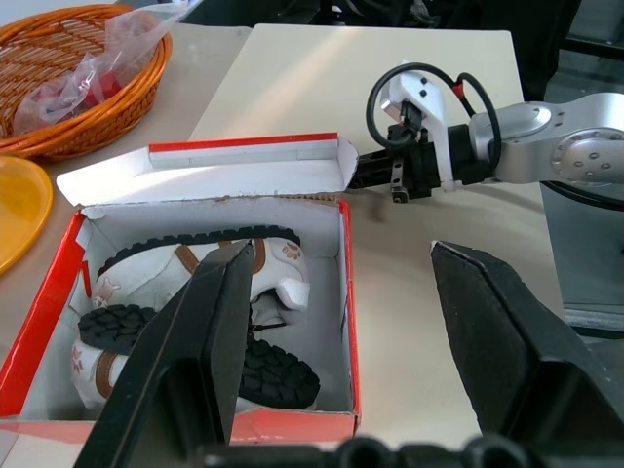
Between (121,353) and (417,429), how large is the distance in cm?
17.7

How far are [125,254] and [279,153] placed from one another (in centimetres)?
12.9

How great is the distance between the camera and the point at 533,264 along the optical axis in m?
0.300

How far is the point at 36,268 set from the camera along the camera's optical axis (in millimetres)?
323

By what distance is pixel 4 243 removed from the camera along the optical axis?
1.085ft

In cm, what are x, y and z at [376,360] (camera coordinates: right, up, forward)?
(4.4, -8.4, 25.7)

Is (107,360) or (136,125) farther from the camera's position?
(136,125)

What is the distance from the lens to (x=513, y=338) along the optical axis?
63mm

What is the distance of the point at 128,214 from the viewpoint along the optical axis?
26.2 cm

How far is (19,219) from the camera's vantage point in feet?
1.136

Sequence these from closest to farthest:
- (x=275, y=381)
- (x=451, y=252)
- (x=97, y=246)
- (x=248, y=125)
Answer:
(x=451, y=252)
(x=275, y=381)
(x=97, y=246)
(x=248, y=125)

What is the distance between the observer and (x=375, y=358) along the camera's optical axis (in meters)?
0.257

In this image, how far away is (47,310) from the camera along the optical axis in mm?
224

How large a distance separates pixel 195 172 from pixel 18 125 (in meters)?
0.212

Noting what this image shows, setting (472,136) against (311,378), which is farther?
(472,136)

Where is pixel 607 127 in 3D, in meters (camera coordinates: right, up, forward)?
(0.191, 0.070, 0.242)

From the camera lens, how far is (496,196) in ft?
1.132

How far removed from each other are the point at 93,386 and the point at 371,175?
245 mm

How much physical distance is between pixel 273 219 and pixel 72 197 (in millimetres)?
136

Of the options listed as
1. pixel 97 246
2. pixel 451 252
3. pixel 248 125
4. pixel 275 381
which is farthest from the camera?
pixel 248 125

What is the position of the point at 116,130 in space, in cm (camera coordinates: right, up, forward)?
(-20.0, 10.9, 39.0)

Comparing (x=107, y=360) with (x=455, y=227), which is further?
(x=455, y=227)

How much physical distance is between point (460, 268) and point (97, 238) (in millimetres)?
261
